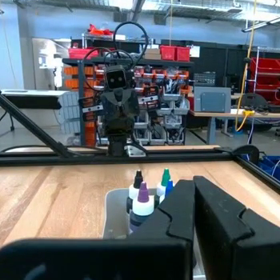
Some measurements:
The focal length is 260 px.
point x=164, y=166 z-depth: 74 cm.
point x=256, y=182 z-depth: 63 cm.
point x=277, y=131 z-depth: 453 cm.
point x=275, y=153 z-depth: 326 cm.
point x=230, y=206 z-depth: 7 cm.
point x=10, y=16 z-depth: 484 cm.
